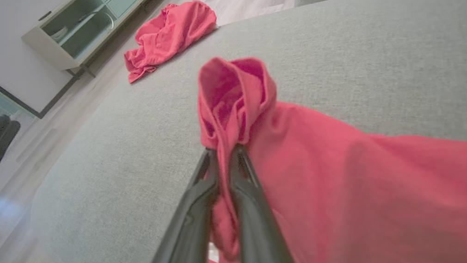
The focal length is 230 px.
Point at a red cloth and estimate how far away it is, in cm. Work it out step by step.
Pixel: (183, 22)
Opposite edges: (125, 62), (207, 6)
Size in the image = √((207 - 125)² + (62 - 6)²) = 99 px
Physical size ≈ 20.2 cm
Distance from the camera = focal length · physical size / size in the image = 230 · 20.2 / 99 = 46.9 cm
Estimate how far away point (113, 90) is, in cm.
50.6
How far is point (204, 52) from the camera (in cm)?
39.1
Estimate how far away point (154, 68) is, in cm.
45.0
